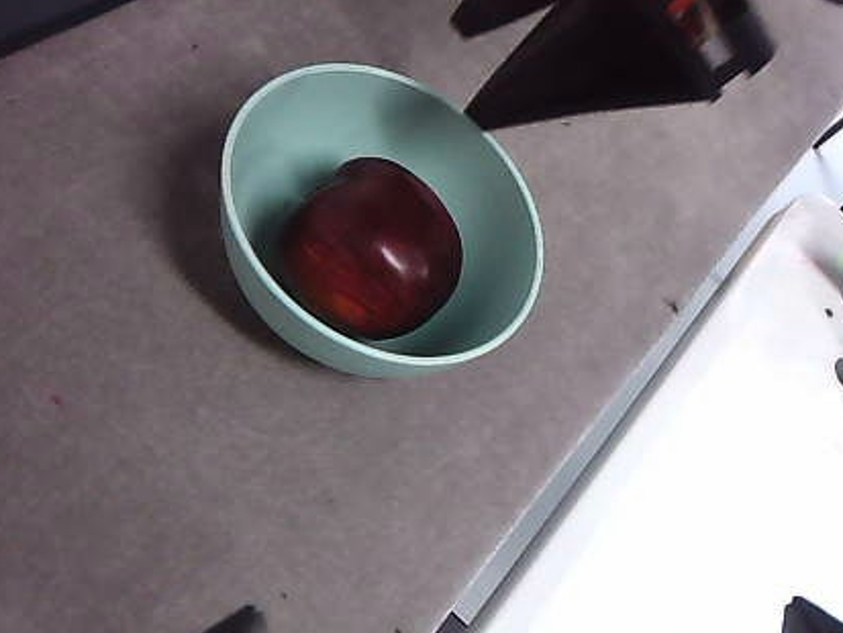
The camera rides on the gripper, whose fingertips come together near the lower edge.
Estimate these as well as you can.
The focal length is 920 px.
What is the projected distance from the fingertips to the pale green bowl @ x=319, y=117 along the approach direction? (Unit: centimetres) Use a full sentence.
The axial distance from the jaws to the pale green bowl @ x=319, y=117 is 26.5 cm.
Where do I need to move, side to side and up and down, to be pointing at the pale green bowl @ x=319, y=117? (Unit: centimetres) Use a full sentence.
In the plane perpendicular to the gripper's axis, the tool must move to align with the pale green bowl @ x=319, y=117 by 8.0 cm left and 5.0 cm up.
